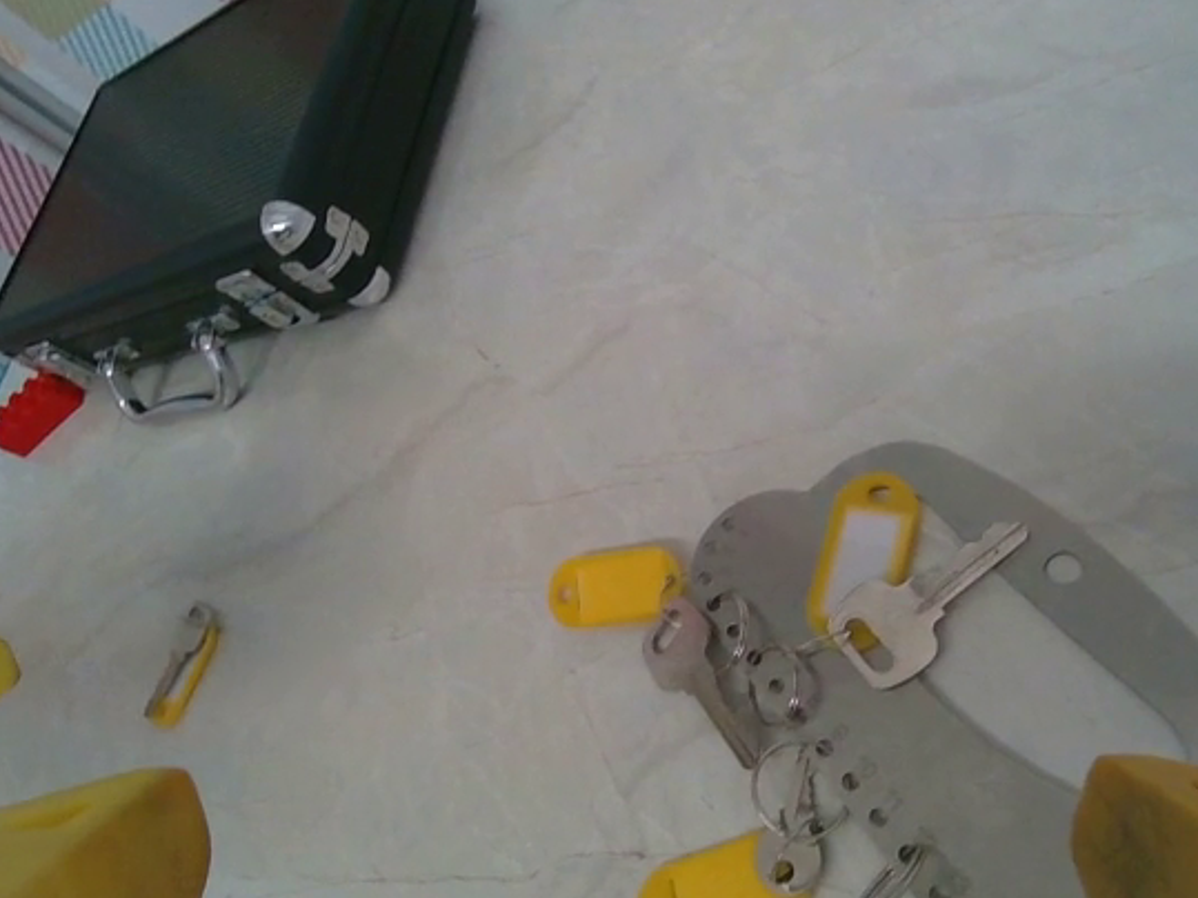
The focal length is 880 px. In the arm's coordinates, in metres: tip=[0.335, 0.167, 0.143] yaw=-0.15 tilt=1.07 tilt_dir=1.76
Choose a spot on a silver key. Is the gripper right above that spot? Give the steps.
Silver key: at (903, 614)
Spot straight below the gripper: (944, 894)
Offset right in the image ≈ 0.001 m
Offset up in the image ≈ 0.064 m
Image right, in the arm's axes = (cos(yaw), sin(yaw)) = (cos(-0.15), sin(-0.15)) = (0.989, -0.149)
Image up, in the arm's axes = (-sin(yaw), cos(yaw)) = (0.149, 0.989)
Move = offset right × image right + offset up × image up = 0.001 × (0.989, -0.149) + 0.064 × (0.149, 0.989) = (0.011, 0.063) m
Target = tip + move = (0.335, 0.167) + (0.011, 0.063) = (0.346, 0.230) m
Length of the move = √(0.011² + 0.063²) = 0.064 m
Lined up (within 0.02 m)? 0.064 ≥ 0.02, so no
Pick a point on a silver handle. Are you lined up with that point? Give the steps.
Silver handle: at (212, 345)
Spot straight below the gripper: (944, 894)
Offset right in the image ≈ -0.300 m
Offset up in the image ≈ 0.256 m
Image right, in the arm's axes = (cos(yaw), sin(yaw)) = (cos(-0.15), sin(-0.15)) = (0.989, -0.149)
Image up, in the arm's axes = (-sin(yaw), cos(yaw)) = (0.149, 0.989)
Move = offset right × image right + offset up × image up = -0.300 × (0.989, -0.149) + 0.256 × (0.149, 0.989) = (-0.259, 0.298) m
Target = tip + move = (0.335, 0.167) + (-0.259, 0.298) = (0.076, 0.465) m
Length of the move = √((-0.259)² + 0.298²) = 0.395 m
Lined up (within 0.02 m)? 0.395 ≥ 0.02, so no
